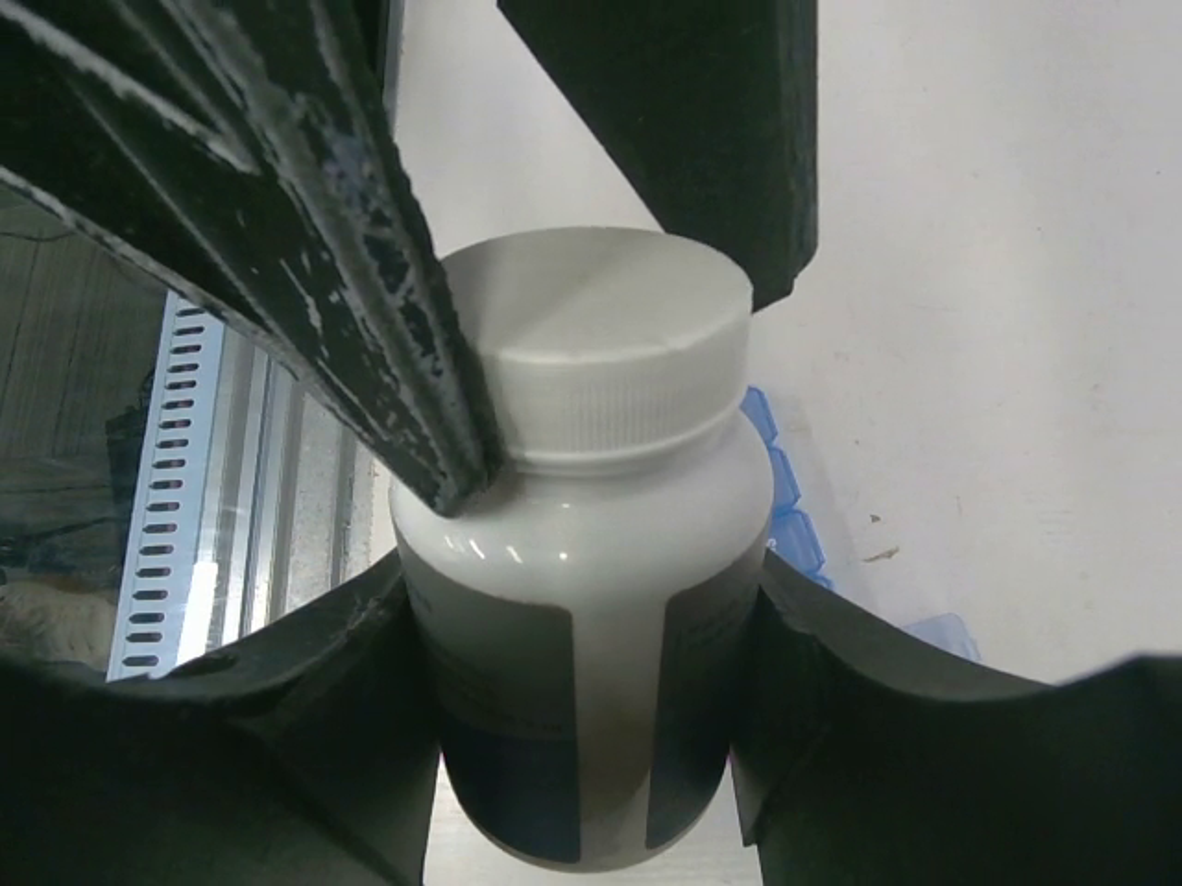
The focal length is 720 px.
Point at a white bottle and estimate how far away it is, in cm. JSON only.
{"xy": [584, 598], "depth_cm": 7.8}
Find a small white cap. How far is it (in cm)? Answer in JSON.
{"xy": [604, 333], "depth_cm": 7.1}
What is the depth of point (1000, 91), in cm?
36.9
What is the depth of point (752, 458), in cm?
8.8
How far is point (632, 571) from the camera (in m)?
0.077
